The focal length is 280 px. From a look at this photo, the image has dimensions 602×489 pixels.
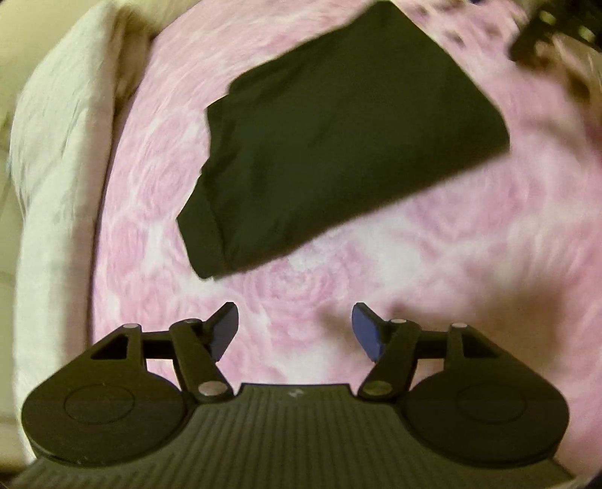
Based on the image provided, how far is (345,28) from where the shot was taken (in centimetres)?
25.5

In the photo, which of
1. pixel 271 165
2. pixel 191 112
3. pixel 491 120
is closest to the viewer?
pixel 491 120

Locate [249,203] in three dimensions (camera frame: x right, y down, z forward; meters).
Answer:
(-0.047, -0.043, 0.251)

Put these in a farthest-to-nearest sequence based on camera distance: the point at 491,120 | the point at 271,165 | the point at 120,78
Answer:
1. the point at 120,78
2. the point at 271,165
3. the point at 491,120

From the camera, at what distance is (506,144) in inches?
6.31

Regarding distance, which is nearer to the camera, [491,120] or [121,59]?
[491,120]

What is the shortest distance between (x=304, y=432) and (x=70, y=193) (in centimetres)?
60.2

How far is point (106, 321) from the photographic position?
34.6cm

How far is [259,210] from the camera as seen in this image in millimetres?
243

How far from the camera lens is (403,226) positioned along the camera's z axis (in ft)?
0.618

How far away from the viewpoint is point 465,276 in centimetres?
16.0

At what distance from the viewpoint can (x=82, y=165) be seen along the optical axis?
1.420ft

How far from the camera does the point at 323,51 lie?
0.259 m

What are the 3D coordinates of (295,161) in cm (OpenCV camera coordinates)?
(-0.5, -7.9, 23.9)

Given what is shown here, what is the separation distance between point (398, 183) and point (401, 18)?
0.217 m

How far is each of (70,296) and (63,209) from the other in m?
0.174

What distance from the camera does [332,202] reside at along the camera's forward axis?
21.0 centimetres

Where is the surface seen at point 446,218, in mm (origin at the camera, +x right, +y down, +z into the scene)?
(100, -22, 175)

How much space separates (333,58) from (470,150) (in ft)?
0.590

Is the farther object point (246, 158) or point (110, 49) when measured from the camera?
point (110, 49)

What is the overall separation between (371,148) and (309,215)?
2.84 inches

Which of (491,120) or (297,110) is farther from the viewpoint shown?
(297,110)

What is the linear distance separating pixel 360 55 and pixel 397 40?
4.5 centimetres
